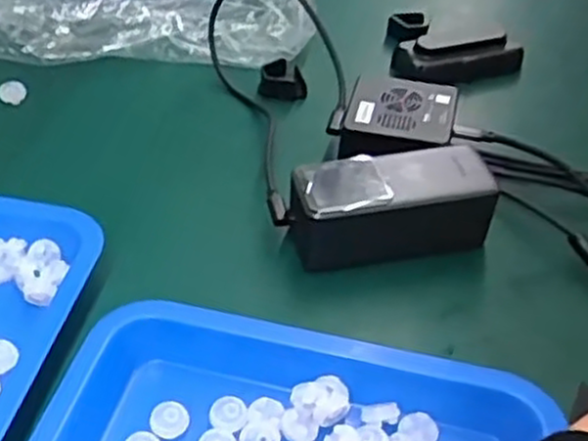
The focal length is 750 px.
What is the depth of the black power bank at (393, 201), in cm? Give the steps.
Opposite edges: (288, 226), (499, 194)
Physical size ≈ 14.3 cm
Apparent size = √((499 - 288)² + (226 - 194)²) = 213 px
Distance = focal length × physical size / apparent size = 750 × 14.3 / 213 = 50.4 cm
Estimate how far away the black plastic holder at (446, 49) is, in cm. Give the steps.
Opposite edges: (387, 41), (523, 57)
Physical size ≈ 12.3 cm
Apparent size = √((523 - 387)² + (57 - 41)²) = 137 px
Distance = focal length × physical size / apparent size = 750 × 12.3 / 137 = 67.3 cm
